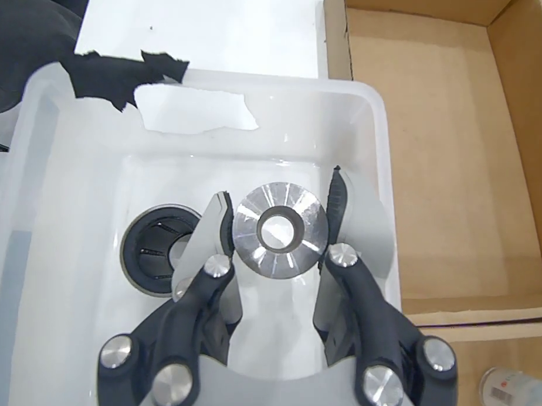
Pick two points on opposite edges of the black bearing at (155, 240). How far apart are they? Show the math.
Actual size ~ 4.7 cm
Opposite edges: (137, 288), (170, 205)
Size in the image = sqrt((170 - 137)**2 + (288 - 205)**2) = 89 px
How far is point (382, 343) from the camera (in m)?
0.066
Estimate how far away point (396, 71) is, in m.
0.291
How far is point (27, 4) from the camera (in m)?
0.325
